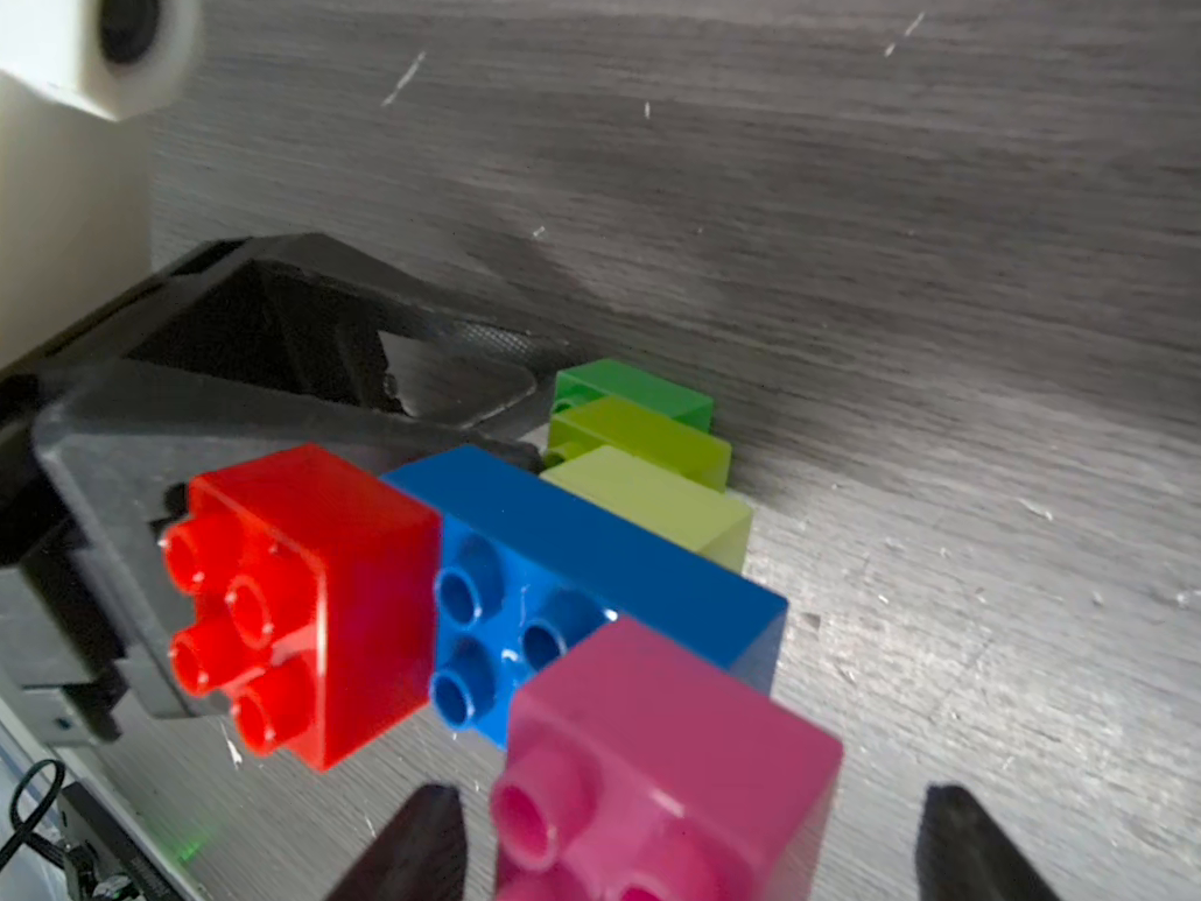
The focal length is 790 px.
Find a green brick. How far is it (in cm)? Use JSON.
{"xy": [674, 507], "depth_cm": 13.4}
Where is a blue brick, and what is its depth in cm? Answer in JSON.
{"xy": [542, 565], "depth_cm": 10.5}
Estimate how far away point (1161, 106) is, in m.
0.125
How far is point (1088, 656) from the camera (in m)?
0.145
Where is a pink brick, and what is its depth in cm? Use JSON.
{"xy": [667, 785], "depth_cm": 7.7}
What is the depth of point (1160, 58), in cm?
12.4
